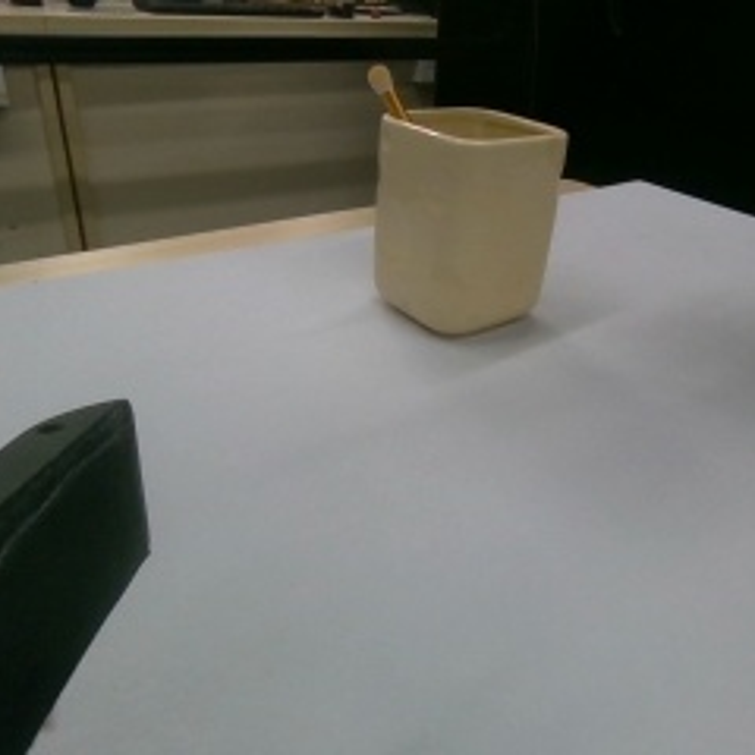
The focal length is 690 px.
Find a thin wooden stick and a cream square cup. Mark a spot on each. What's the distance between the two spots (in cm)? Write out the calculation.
Thin wooden stick: at (388, 89), depth ≈ 36.8 cm
Cream square cup: at (467, 221), depth ≈ 34.9 cm
Difference in the image plane ≈ 8.6 cm
Depth difference = 36.8 - 34.9 = 1.9 cm
Total distance = sqrt(difference in the image plane^2 + depth difference^2) = sqrt(8.6^2 + 1.9^2) = 8.8 cm
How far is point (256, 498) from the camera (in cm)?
26.4
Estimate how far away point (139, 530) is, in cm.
8.9
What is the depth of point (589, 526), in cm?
26.2
